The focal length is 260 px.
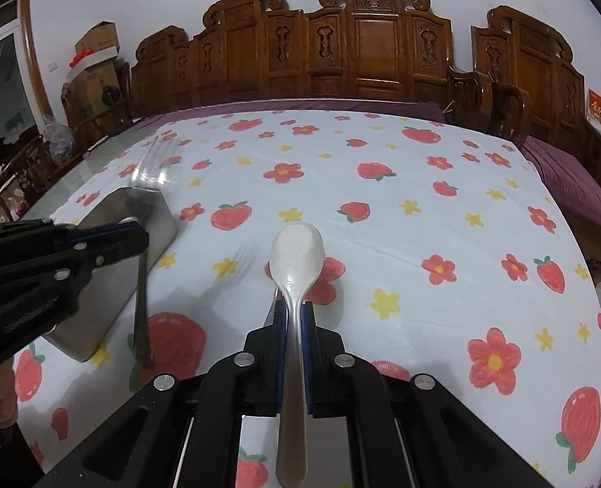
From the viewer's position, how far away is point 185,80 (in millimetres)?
1263

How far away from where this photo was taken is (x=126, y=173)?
459 mm

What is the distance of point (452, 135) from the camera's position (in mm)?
426

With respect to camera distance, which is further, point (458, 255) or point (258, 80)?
point (258, 80)

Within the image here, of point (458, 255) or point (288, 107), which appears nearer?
point (458, 255)

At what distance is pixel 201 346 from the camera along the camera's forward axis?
18.0cm

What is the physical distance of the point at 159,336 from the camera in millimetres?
187

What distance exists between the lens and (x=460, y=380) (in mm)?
138

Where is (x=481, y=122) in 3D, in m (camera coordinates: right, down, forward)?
(0.462, -0.308, 0.478)

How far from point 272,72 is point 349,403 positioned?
4.574 ft

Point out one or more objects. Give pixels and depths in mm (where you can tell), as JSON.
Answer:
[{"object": "metal tray", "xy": [128, 281], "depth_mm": 215}, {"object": "purple cushion", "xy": [566, 182]}, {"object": "white speckled spoon", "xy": [296, 249], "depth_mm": 141}, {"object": "white cloth", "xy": [420, 223], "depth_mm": 253}]

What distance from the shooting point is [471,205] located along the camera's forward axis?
26.8 cm

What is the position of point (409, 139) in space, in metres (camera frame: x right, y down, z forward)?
(0.198, -0.188, 0.409)

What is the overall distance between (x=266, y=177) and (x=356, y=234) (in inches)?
6.42

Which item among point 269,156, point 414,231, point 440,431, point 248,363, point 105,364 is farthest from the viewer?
point 269,156

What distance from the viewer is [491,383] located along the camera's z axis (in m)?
0.129

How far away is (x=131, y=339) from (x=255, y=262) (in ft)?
0.464

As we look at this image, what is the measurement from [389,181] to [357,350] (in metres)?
0.225
